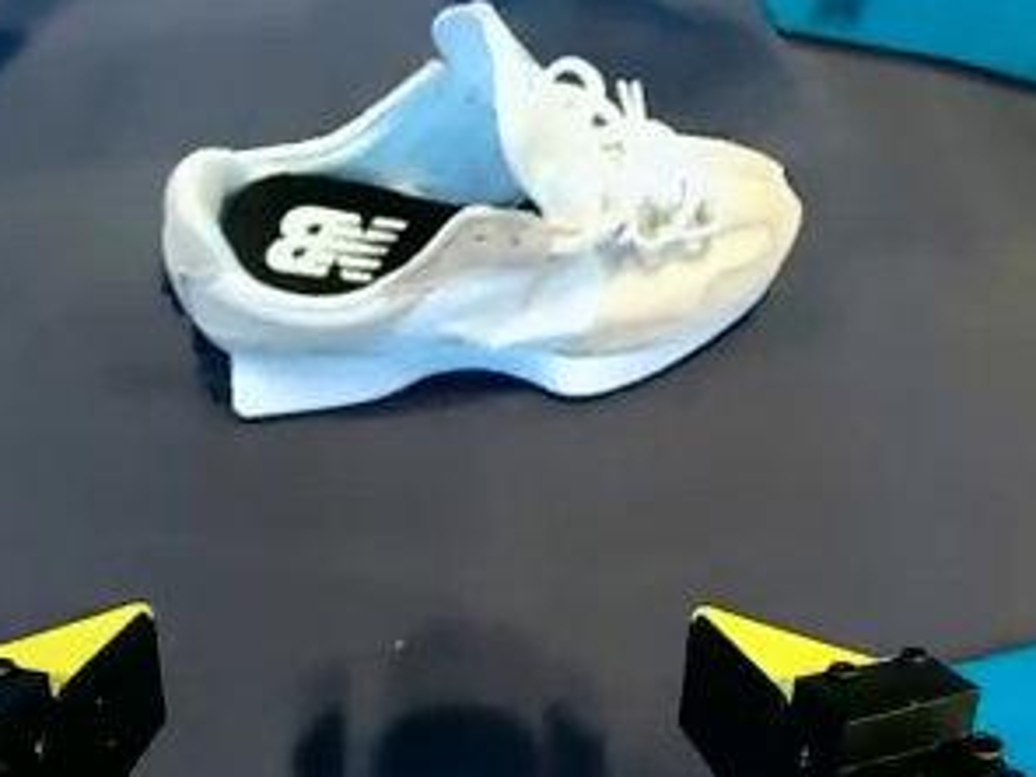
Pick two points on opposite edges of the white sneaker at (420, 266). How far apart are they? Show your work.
Physical size ≈ 22.1 cm
Edge pixels: (225, 377), (666, 127)
Size in the image = √((666 - 225)² + (377 - 127)²) = 507 px
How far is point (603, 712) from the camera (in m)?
0.276
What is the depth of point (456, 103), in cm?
28.1
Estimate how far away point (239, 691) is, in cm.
28.8
